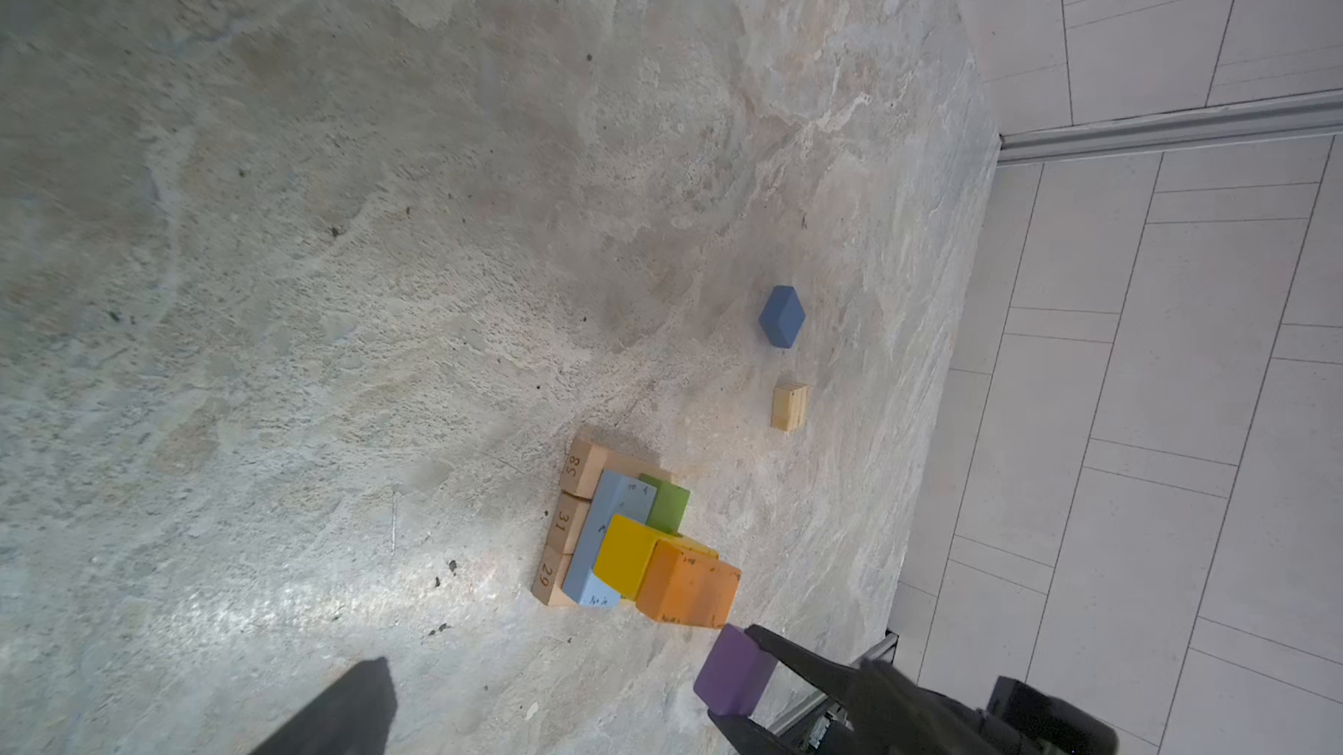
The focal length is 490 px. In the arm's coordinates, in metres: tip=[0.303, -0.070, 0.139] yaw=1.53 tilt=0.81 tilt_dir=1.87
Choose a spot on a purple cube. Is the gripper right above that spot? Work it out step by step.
Purple cube: at (733, 675)
Where the gripper would land: (369, 491)
Gap right in the image ~ 0.095 m
Gap up in the image ~ -0.072 m
Image right, in the arm's axes = (cos(yaw), sin(yaw)) = (cos(1.53), sin(1.53)) = (0.041, 0.999)
Image up, in the arm's axes = (-sin(yaw), cos(yaw)) = (-0.999, 0.041)
Move = gap right * image right + gap up * image up = 0.095 * (0.041, 0.999) + (-0.072) * (-0.999, 0.041) = (0.076, 0.092) m
Goal = tip + move = (0.303, -0.070) + (0.076, 0.092) = (0.379, 0.022) m
Distance to move = sqrt(0.076**2 + 0.092**2) = 0.119 m
Lined up (within 0.02 m)? 0.119 >= 0.02, so no
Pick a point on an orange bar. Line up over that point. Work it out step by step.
Orange bar: at (689, 583)
Where the gripper would land: (369, 491)
Gap right in the image ~ 0.100 m
Gap up in the image ~ -0.048 m
Image right, in the arm's axes = (cos(yaw), sin(yaw)) = (cos(1.53), sin(1.53)) = (0.041, 0.999)
Image up, in the arm's axes = (-sin(yaw), cos(yaw)) = (-0.999, 0.041)
Move = gap right * image right + gap up * image up = 0.100 * (0.041, 0.999) + (-0.048) * (-0.999, 0.041) = (0.052, 0.098) m
Goal = tip + move = (0.303, -0.070) + (0.052, 0.098) = (0.355, 0.028) m
Distance to move = sqrt(0.052**2 + 0.098**2) = 0.111 m
Lined up to begin with (within 0.02 m)? 0.111 >= 0.02, so no
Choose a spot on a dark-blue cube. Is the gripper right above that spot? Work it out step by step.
Dark-blue cube: at (783, 315)
Where the gripper would land: (369, 491)
Gap right in the image ~ 0.270 m
Gap up in the image ~ 0.049 m
Image right, in the arm's axes = (cos(yaw), sin(yaw)) = (cos(1.53), sin(1.53)) = (0.041, 0.999)
Image up, in the arm's axes = (-sin(yaw), cos(yaw)) = (-0.999, 0.041)
Move = gap right * image right + gap up * image up = 0.270 * (0.041, 0.999) + 0.049 * (-0.999, 0.041) = (-0.038, 0.272) m
Goal = tip + move = (0.303, -0.070) + (-0.038, 0.272) = (0.265, 0.202) m
Distance to move = sqrt((-0.038)**2 + 0.272**2) = 0.275 m
Lined up (within 0.02 m)? 0.275 >= 0.02, so no
